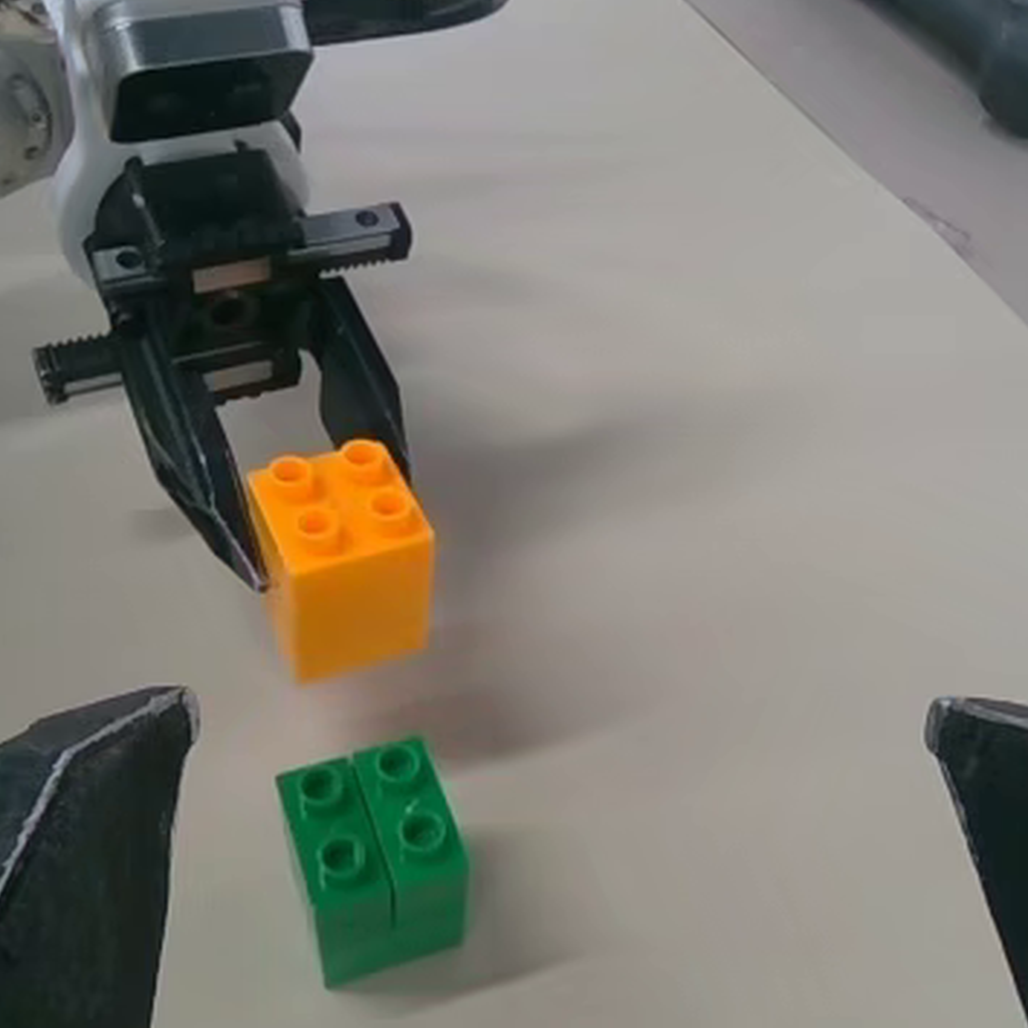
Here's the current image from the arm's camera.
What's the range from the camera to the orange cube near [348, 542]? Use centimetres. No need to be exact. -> Roughly 23 cm.
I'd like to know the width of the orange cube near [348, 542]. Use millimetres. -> Somewhere near 32 mm.
